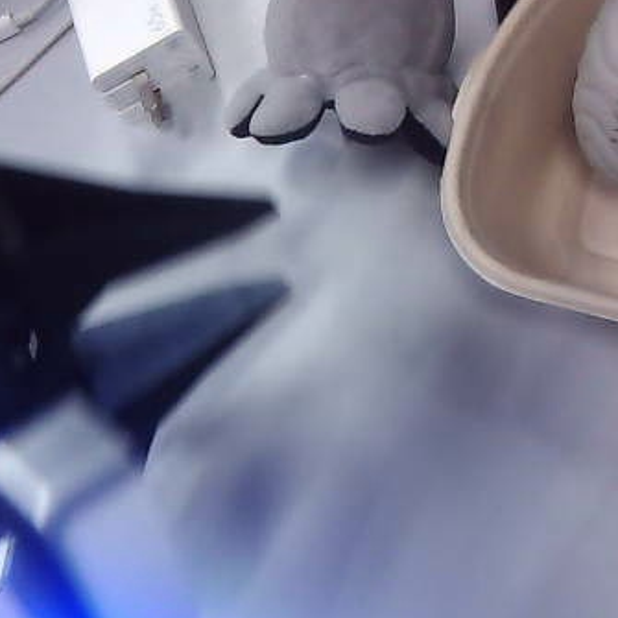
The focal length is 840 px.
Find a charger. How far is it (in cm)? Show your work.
Position in the image: (141, 39)
Endpoints: (87, 65), (198, 28)
Apparent size = sqrt((198 - 87)**2 + (65 - 28)**2) = 117 px
Physical size ~ 4.5 cm
Depth = focal length * physical size / apparent size = 840 * 4.5 / 117 = 32.3 cm
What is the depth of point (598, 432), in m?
0.26
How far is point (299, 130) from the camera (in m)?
0.26
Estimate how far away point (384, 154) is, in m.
0.31
